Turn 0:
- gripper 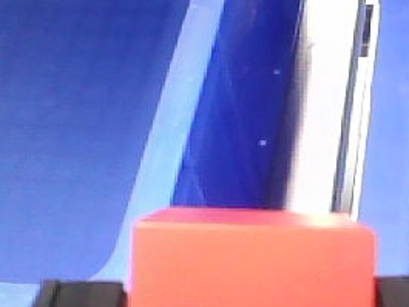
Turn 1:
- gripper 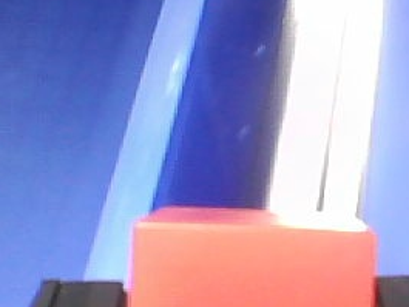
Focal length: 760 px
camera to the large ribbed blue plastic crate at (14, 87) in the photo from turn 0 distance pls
53.8 cm
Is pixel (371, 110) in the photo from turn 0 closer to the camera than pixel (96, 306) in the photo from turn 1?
nope
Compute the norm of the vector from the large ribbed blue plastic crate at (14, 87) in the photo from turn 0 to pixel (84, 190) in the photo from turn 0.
11.0 cm
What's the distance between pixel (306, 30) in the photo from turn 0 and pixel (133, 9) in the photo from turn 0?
13.3 cm
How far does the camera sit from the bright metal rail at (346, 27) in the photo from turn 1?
45.6 cm
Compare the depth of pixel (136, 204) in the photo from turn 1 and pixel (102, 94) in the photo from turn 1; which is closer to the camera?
pixel (136, 204) in the photo from turn 1
